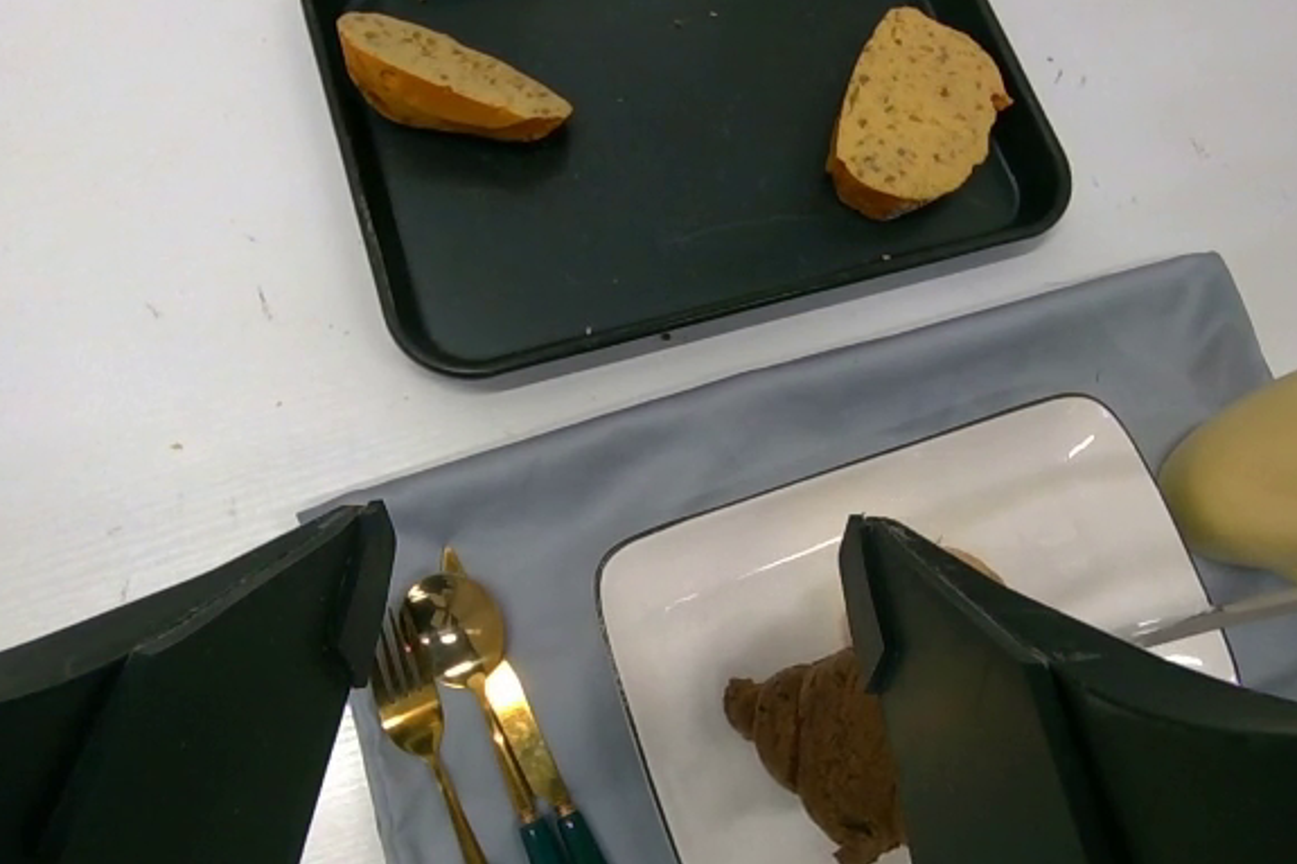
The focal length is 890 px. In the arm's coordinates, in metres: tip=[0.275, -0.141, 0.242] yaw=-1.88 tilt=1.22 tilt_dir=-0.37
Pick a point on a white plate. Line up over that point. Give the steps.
White plate: at (1040, 488)
Where the gripper would land: (555, 656)
Gap right in the image ≈ 0.209 m
Gap up in the image ≈ 0.073 m
Image right, in the arm's axes = (cos(yaw), sin(yaw)) = (cos(-1.88), sin(-1.88)) = (-0.304, -0.953)
Image up, in the arm's axes = (-sin(yaw), cos(yaw)) = (0.953, -0.304)
Move = gap right * image right + gap up * image up = 0.209 * (-0.304, -0.953) + 0.073 * (0.953, -0.304) = (0.006, -0.221) m
New position = tip + move = (0.275, -0.141) + (0.006, -0.221) = (0.281, -0.362) m
Length of the move = sqrt(0.006^2 + (-0.221)^2) = 0.221 m
Already lined up (within 0.02 m)? 0.221 >= 0.02, so no
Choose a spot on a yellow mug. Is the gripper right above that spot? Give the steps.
Yellow mug: at (1266, 483)
Where the gripper would land: (555, 656)
Gap right in the image ≈ 0.274 m
Gap up in the image ≈ 0.063 m
Image right, in the arm's axes = (cos(yaw), sin(yaw)) = (cos(-1.88), sin(-1.88)) = (-0.304, -0.953)
Image up, in the arm's axes = (-sin(yaw), cos(yaw)) = (0.953, -0.304)
Move = gap right * image right + gap up * image up = 0.274 * (-0.304, -0.953) + 0.063 * (0.953, -0.304) = (-0.023, -0.280) m
New position = tip + move = (0.275, -0.141) + (-0.023, -0.280) = (0.252, -0.421) m
Length of the move = sqrt((-0.023)^2 + (-0.280)^2) = 0.281 m
Lined up (within 0.02 m)? 0.281 >= 0.02, so no
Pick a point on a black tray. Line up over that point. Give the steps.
Black tray: at (700, 19)
Where the gripper would land: (555, 656)
Gap right in the image ≈ 0.063 m
Gap up in the image ≈ 0.328 m
Image right, in the arm's axes = (cos(yaw), sin(yaw)) = (cos(-1.88), sin(-1.88)) = (-0.304, -0.953)
Image up, in the arm's axes = (-sin(yaw), cos(yaw)) = (0.953, -0.304)
Move = gap right * image right + gap up * image up = 0.063 * (-0.304, -0.953) + 0.328 * (0.953, -0.304) = (0.293, -0.160) m
New position = tip + move = (0.275, -0.141) + (0.293, -0.160) = (0.568, -0.301) m
Length of the move = sqrt(0.293^2 + (-0.160)^2) = 0.334 m
Already lined up (within 0.02 m)? 0.334 >= 0.02, so no
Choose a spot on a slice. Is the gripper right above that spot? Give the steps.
Slice: at (418, 77)
Where the gripper would land: (555, 656)
Gap right in the image ≈ -0.072 m
Gap up in the image ≈ 0.244 m
Image right, in the arm's axes = (cos(yaw), sin(yaw)) = (cos(-1.88), sin(-1.88)) = (-0.304, -0.953)
Image up, in the arm's axes = (-sin(yaw), cos(yaw)) = (0.953, -0.304)
Move = gap right * image right + gap up * image up = -0.072 * (-0.304, -0.953) + 0.244 * (0.953, -0.304) = (0.254, -0.006) m
New position = tip + move = (0.275, -0.141) + (0.254, -0.006) = (0.529, -0.147) m
Length of the move = sqrt(0.254^2 + (-0.006)^2) = 0.254 m
Lined up (within 0.02 m)? 0.254 >= 0.02, so no
